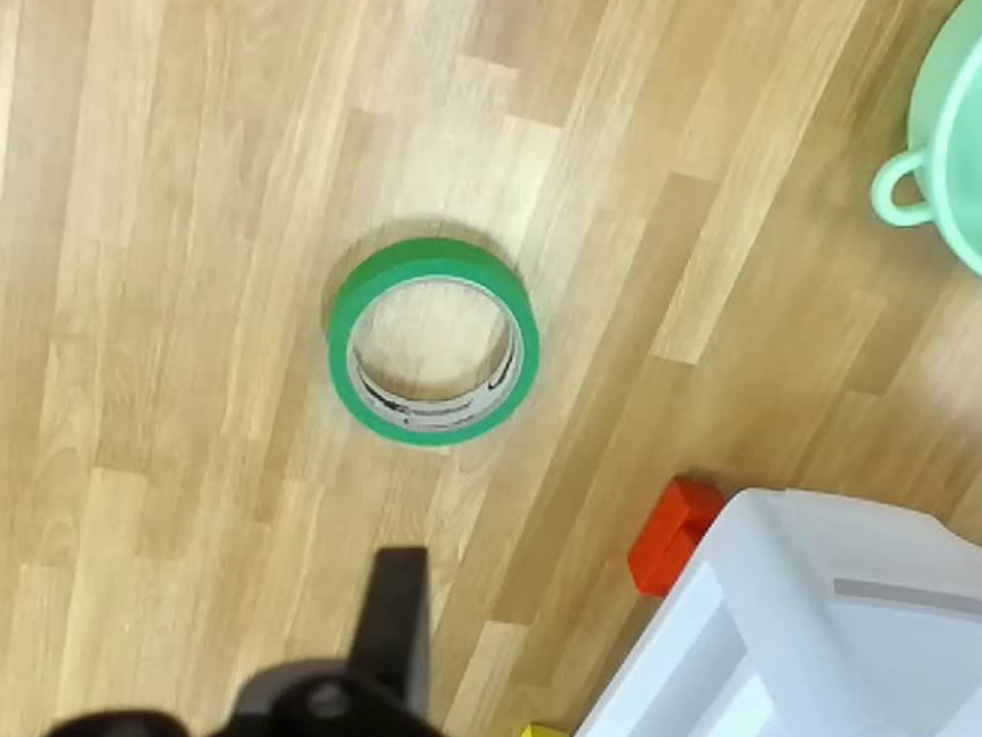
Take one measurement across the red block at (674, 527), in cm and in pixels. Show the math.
Actual size ~ 7.1 cm
Endpoints: (636, 589), (702, 484)
Size in pixels = sqrt((702 - 636)**2 + (589 - 484)**2) = 124 px
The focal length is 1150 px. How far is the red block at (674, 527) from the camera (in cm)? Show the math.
Distance from the camera = focal length * actual size / size in pixels = 1150 * 7.1 / 124 = 65.8 cm
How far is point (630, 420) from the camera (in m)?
0.611
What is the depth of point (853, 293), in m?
0.586
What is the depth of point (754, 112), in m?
0.527
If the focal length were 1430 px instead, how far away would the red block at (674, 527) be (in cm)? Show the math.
Distance from the camera = focal length * actual size / size in pixels = 1430 * 7.1 / 124 = 81.9 cm
